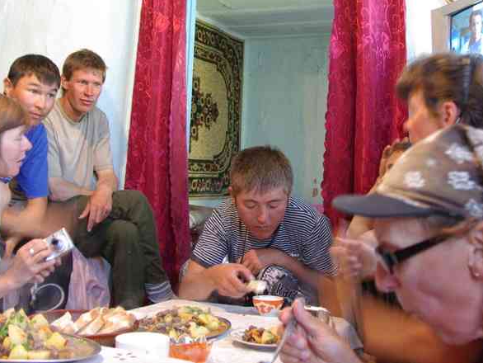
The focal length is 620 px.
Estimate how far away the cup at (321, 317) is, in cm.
157.3
